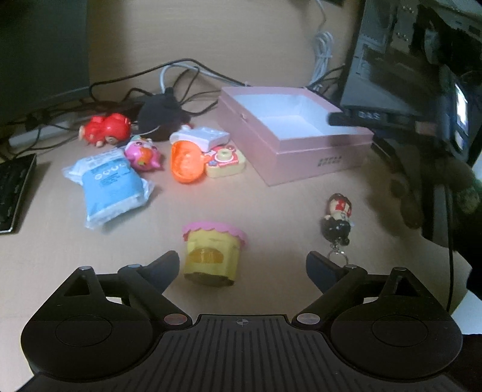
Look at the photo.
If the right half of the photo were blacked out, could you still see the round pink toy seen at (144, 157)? Yes
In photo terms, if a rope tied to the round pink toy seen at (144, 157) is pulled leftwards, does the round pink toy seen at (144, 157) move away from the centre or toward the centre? Away from the centre
